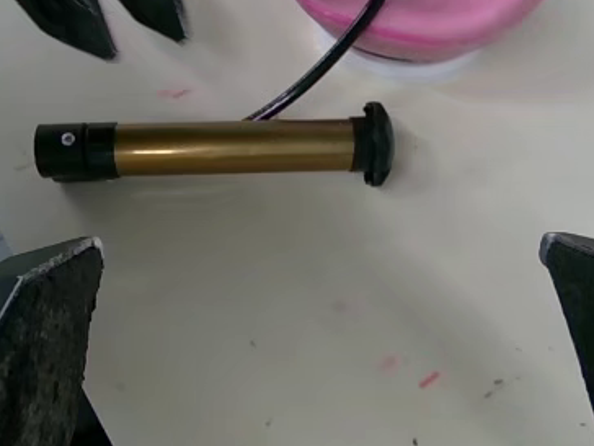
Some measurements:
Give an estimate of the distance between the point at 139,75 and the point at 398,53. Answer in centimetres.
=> My estimate is 16.3 cm.
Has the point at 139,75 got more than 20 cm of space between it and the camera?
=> Yes
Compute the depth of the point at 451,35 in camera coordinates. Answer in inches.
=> It's 13.4 in away.
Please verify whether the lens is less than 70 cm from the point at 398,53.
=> Yes
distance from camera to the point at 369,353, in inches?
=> Its depth is about 12.0 in.
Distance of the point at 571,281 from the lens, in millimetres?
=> 97 mm.
